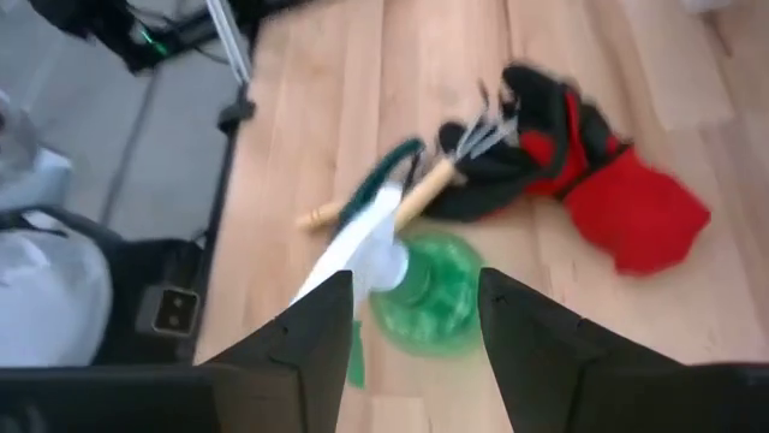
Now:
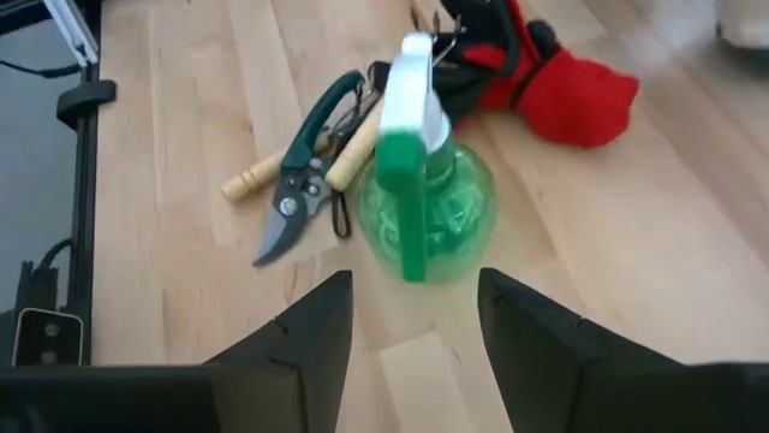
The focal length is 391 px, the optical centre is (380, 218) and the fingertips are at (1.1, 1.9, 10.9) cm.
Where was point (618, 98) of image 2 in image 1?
[674, 227]
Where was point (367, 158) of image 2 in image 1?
[409, 221]
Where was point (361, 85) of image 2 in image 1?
[419, 153]
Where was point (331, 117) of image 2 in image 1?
[386, 178]
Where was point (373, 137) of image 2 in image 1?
[416, 206]
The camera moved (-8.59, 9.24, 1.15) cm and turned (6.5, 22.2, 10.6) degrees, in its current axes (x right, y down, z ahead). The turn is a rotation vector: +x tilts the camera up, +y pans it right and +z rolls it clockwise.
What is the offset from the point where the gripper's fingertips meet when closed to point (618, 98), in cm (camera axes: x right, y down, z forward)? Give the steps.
Same point in image 1: (674, 227)
Lens distortion: small
With the camera's turn undone = (674, 227) rotated by (-6.5, -22.2, -10.6) degrees = (485, 234)
Parallax in y = 234 - 98 = 136 px
Pixels from centre = 234 - 218 = 16 px
Depth = (focal length × move down - pixels from centre × move ahead) / parallax = (391 × 9.24 - 16 × 1.15) / 136 = (3612.84 - 18.4) / 136 = 3594.44 / 136 = 26.4 cm
Right of the camera ≈ 16.2 cm
Down from the camera ≈ -8.3 cm
Offset = (right, down, depth) - fingertips = (16.2, -8.3, 26.4) - (1.1, 1.9, 10.9) = (15.1, -10.2, 15.5) cm
Between the fingers? no
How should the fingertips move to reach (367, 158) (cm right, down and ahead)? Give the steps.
Same point in image 1: (409, 221)
Lens distortion: small
With the camera's turn undone = (409, 221) rotated by (-6.5, -22.2, -10.6) degrees = (258, 276)
Parallax in y = 276 - 158 = 118 px
Pixels from centre = 276 - 218 = 58 px
Depth = (focal length × move down - pixels from centre × move ahead) / parallax = (391 × 9.24 - 58 × 1.15) / 118 = (3612.84 - 66.7) / 118 = 3546.14 / 118 = 30.1 cm
Right of the camera = (x - centre x) × depth / focal length = (367 - 380) × 30.1 / 391 = -1.0 cm
Down from the camera = (y - centre y) × depth / focal length = (158 - 218) × 30.1 / 391 = -4.6 cm
Offset = (right, down, depth) - fingertips = (-1.0, -4.6, 30.1) - (1.1, 1.9, 10.9) = (-2.1, -6.5, 19.2) cm
Between the fingers? no
